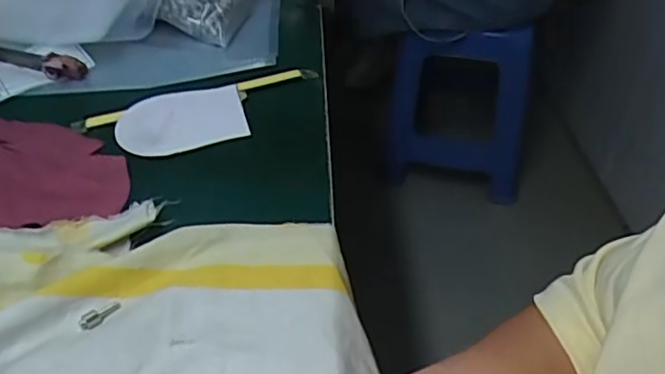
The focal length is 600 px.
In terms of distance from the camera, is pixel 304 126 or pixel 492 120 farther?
pixel 492 120

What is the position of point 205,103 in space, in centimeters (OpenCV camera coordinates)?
(-10.2, -6.7, 48.5)

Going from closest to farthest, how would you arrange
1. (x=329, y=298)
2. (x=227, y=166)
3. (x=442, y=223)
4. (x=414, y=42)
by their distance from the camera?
(x=329, y=298)
(x=227, y=166)
(x=414, y=42)
(x=442, y=223)

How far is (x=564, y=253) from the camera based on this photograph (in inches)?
66.02

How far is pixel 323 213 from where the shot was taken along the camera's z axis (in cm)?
39.3

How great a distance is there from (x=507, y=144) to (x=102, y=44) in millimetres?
1171

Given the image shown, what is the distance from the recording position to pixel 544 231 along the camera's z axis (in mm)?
1635

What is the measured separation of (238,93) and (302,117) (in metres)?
0.06

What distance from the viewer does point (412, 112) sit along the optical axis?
4.945 ft

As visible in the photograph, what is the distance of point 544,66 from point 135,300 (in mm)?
1226

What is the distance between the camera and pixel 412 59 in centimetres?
138.1

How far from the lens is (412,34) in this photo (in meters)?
1.34

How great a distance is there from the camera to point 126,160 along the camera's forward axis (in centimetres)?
43.6

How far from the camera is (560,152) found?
1540 mm

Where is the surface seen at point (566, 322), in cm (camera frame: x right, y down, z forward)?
(12.1, 7.0, 31.1)

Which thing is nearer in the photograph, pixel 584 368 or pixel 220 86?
pixel 584 368

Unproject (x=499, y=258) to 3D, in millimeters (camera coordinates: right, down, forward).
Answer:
(467, 200, 1677)

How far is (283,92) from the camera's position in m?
0.50

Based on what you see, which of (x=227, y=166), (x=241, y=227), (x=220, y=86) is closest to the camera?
(x=241, y=227)

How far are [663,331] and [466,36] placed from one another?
114.7 cm

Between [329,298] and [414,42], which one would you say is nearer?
[329,298]

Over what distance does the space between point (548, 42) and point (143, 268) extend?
117.4cm

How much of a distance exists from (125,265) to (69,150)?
13.7cm
